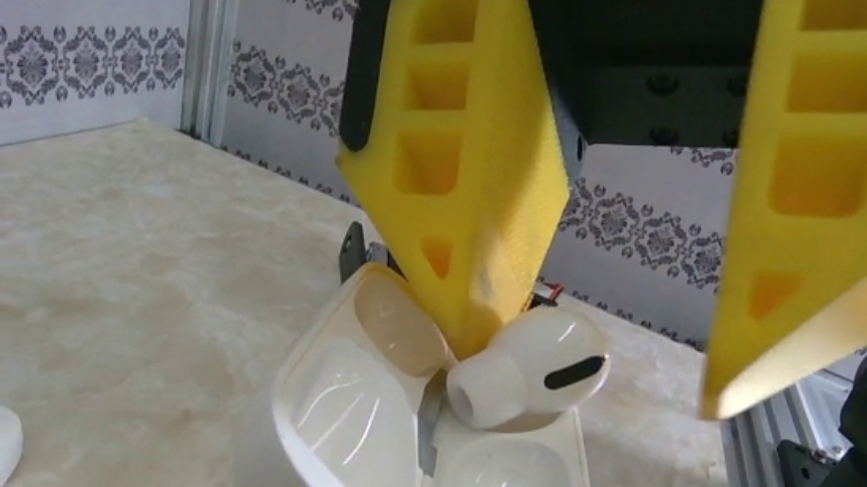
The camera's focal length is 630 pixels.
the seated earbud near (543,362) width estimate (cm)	1.4
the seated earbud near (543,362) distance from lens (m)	0.086
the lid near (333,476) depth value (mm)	59
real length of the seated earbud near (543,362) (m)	0.022
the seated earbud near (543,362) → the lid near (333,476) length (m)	0.036
